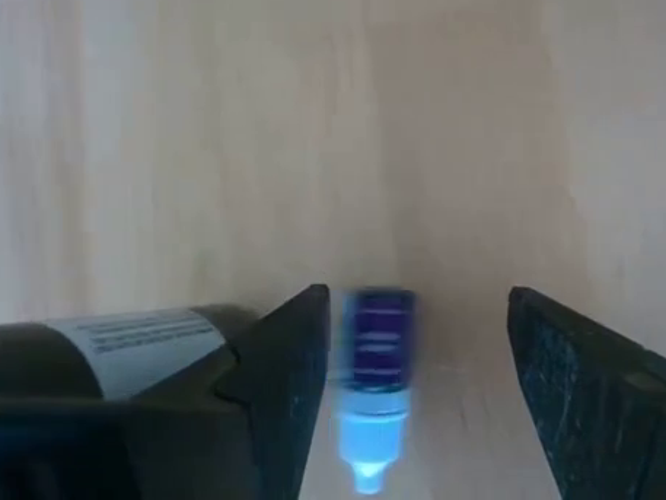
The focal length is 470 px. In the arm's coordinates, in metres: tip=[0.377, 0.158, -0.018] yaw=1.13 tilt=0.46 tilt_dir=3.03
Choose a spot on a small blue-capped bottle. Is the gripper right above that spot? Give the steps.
Small blue-capped bottle: pixel (379, 318)
Going straight down, the gripper lands at: (422, 319)
Gap right in the image ≈ -0.007 m
Gap up in the image ≈ 0.001 m
Image right, in the arm's axes = (cos(yaw), sin(yaw)) = (cos(1.13), sin(1.13)) = (0.427, 0.904)
Image up, in the arm's axes = (-sin(yaw), cos(yaw)) = (-0.904, 0.427)
Move = gap right * image right + gap up * image up = -0.007 * (0.427, 0.904) + 0.001 * (-0.904, 0.427) = (-0.004, -0.006) m
Target = tip + move = (0.377, 0.158) + (-0.004, -0.006) = (0.373, 0.152) m
Distance to move = sqrt((-0.004)^2 + (-0.006)^2) = 0.007 m
Lined up (within 0.02 m)? 0.007 < 0.02, so yes
